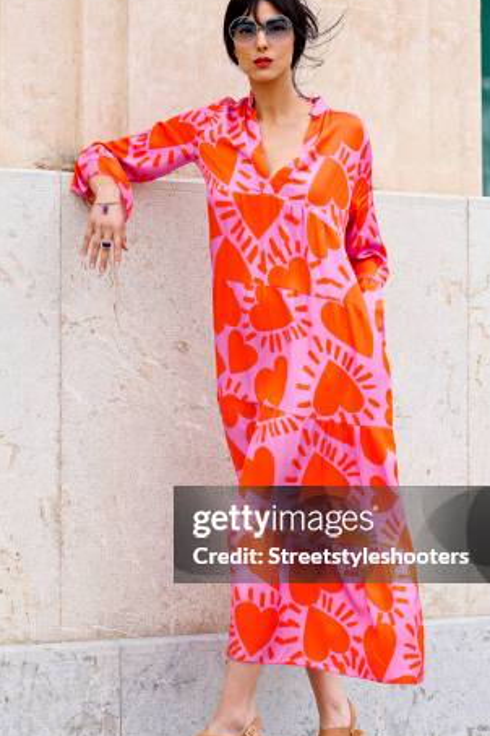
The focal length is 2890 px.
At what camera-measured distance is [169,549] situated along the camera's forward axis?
9.48m

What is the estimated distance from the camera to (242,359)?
9.02m

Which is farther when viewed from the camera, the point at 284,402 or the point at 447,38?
the point at 447,38

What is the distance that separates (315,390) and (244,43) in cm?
109

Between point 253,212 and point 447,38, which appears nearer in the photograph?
point 253,212

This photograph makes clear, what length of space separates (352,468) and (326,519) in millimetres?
176

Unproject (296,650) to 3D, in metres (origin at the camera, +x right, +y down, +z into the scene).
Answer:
(0.16, 0.86, 8.84)

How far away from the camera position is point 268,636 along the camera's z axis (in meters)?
8.80

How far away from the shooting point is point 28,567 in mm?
9088

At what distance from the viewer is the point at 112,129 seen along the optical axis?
9.55 metres

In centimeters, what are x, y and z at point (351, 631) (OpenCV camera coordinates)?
(33, 81, 892)

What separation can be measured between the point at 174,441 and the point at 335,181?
3.57 ft

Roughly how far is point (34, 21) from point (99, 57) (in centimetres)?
29

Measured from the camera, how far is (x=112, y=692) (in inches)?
360

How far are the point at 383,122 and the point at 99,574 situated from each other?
2165mm

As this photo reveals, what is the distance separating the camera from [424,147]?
1061 centimetres

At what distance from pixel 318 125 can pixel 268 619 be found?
156 cm

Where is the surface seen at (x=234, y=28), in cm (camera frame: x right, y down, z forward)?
(-3, -104, 890)

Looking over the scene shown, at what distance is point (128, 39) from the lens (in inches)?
378

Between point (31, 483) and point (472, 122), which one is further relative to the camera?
point (472, 122)

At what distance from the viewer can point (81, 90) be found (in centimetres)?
947
